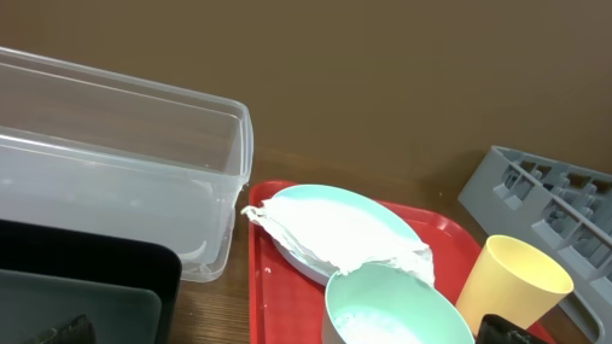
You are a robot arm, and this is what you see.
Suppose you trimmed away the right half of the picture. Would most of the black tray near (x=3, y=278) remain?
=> yes
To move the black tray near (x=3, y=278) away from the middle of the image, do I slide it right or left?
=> left
